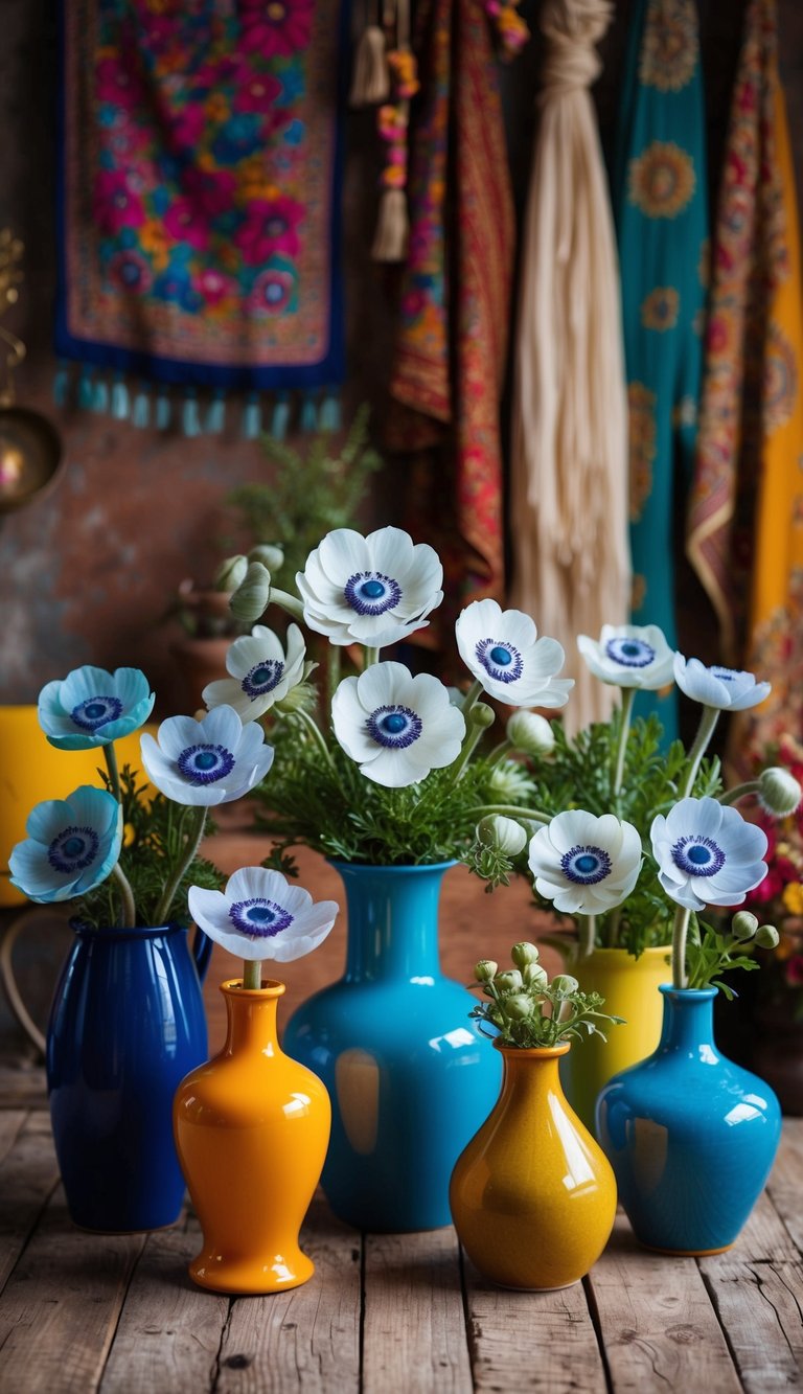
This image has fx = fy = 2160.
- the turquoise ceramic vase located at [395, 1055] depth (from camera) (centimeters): 122
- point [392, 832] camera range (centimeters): 123
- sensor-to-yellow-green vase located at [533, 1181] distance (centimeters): 113
